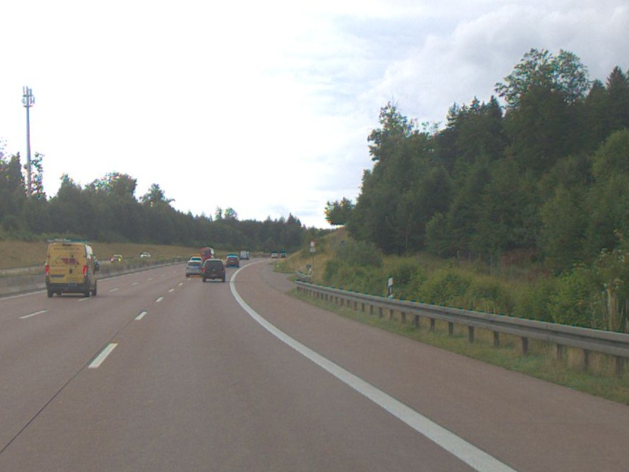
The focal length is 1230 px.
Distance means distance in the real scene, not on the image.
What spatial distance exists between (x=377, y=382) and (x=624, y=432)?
5416 millimetres

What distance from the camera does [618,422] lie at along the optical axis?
1302cm

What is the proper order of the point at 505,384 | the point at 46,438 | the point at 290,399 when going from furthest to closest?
the point at 505,384, the point at 290,399, the point at 46,438

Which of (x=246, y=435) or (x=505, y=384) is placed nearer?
(x=246, y=435)

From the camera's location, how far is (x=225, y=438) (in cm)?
1111

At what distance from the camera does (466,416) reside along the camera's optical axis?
13236 mm

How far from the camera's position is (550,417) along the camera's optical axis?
43.3 ft

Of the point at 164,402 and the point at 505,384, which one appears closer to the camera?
the point at 164,402

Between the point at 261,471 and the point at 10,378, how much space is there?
26.6 ft

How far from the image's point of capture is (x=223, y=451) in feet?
33.8

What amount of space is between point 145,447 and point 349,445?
5.93ft

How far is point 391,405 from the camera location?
14.1 metres

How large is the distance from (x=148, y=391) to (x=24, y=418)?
312cm

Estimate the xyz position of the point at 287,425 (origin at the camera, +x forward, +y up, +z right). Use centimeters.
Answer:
(1216, -179, -27)

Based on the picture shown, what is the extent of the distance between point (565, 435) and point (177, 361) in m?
9.66

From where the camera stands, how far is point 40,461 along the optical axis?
951 cm

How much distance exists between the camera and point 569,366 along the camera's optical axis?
62.2 feet

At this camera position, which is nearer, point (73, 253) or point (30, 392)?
point (30, 392)

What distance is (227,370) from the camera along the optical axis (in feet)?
61.2

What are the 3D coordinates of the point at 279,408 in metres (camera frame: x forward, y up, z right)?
(13.68, -1.84, -0.39)

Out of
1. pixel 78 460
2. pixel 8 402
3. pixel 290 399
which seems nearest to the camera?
pixel 78 460

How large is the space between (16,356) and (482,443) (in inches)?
460

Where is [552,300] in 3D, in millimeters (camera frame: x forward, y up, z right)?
(27202, -1352, 5152)
